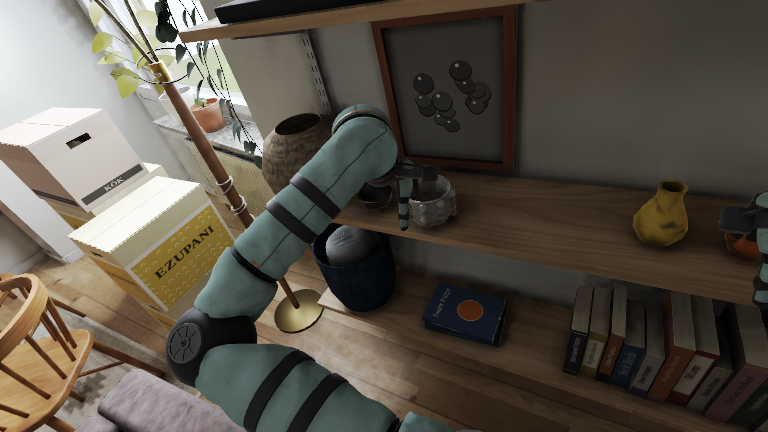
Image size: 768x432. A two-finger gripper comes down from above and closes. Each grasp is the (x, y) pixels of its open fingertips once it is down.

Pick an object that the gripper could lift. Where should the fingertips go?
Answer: [[638, 202], [696, 200]]

